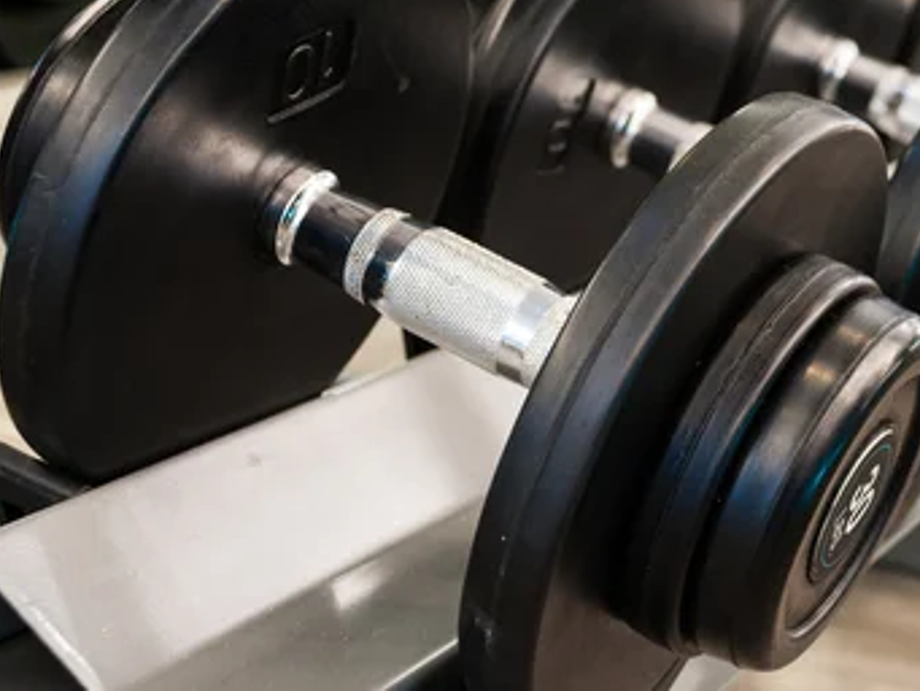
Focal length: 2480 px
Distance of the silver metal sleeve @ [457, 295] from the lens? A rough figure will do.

37 in

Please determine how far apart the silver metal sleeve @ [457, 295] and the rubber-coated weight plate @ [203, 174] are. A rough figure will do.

4 in

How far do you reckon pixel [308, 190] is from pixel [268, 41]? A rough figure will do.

3 in

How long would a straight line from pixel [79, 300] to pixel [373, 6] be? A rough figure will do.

6 in

